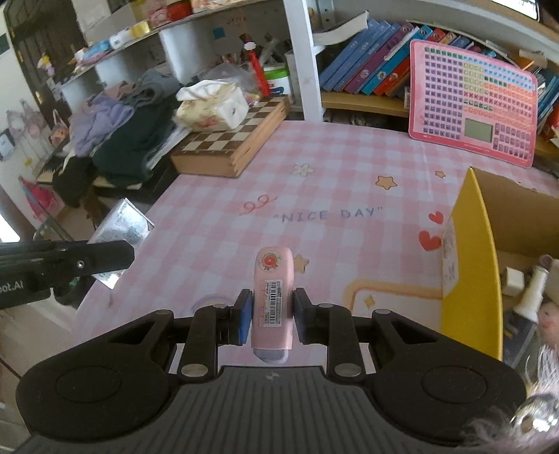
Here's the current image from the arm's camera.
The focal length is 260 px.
Say the depth of the spot at pixel (225,289). Roughly is fine. Spell it out.
thirty-one centimetres
The spot at pixel (80,118) and the spot at pixel (466,90): which is further from the camera?
the spot at pixel (80,118)
Tell me which of the spot at pixel (164,87) and the spot at pixel (240,335) is more distant from the lens.
the spot at pixel (164,87)
Report the depth value at the spot at pixel (304,132). Roughly is fine. Spell it out.
fifty-two centimetres
what's the real distance the spot at pixel (240,335) to the spot at pixel (304,132)
Roughly is fine. Spell it out.
fifty centimetres
Checking: how far is the spot at pixel (325,121) from my camera right now? Roughly is fine. Spell it out.
fifty-six centimetres
